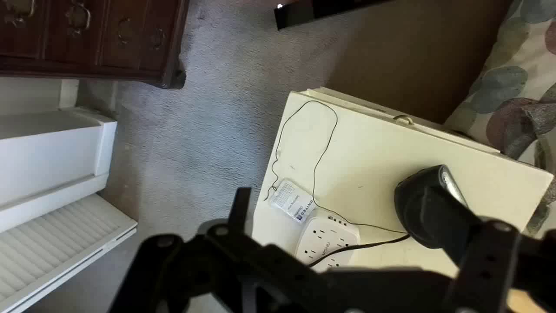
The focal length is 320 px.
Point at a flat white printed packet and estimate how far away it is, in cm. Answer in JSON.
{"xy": [293, 201], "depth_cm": 61.3}
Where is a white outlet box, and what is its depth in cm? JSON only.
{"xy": [325, 239], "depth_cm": 57.9}
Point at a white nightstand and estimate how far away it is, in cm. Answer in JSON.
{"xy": [369, 148], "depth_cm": 56.5}
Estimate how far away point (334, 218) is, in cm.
57.8
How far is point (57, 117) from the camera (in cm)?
130.2
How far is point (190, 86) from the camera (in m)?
1.327
